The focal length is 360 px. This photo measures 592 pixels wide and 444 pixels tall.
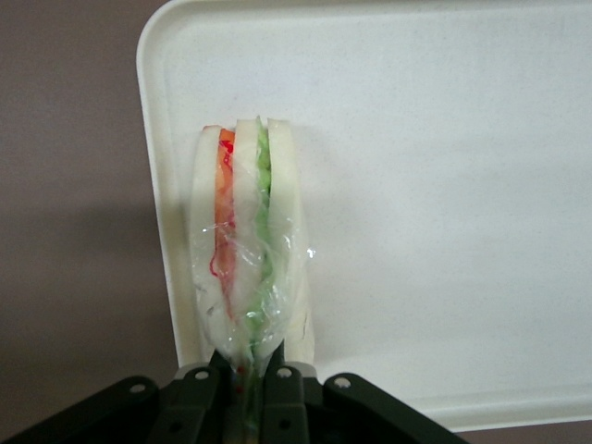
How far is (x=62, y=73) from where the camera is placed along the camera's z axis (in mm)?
195

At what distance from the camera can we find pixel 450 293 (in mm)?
230

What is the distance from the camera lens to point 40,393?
0.756ft

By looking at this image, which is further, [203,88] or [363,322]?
[363,322]

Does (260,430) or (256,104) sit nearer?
(260,430)

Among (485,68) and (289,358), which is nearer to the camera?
(289,358)

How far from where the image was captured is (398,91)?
0.21 m

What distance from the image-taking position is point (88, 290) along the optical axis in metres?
0.22

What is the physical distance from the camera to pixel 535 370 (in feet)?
0.80

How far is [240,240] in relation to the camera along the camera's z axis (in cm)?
14.2

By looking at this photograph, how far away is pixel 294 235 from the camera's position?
152 mm

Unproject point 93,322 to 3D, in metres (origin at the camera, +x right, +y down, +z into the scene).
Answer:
(-0.128, 0.060, 0.223)

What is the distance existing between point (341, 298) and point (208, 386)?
0.420 feet

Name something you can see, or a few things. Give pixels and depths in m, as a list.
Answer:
- sandwich [246, 250]: 0.140 m
- tray [444, 185]: 0.217 m

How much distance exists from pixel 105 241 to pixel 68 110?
77 millimetres

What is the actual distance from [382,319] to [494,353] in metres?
0.08

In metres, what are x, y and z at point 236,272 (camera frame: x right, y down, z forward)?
(-0.024, 0.017, 0.137)

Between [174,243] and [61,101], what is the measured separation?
10.0 centimetres
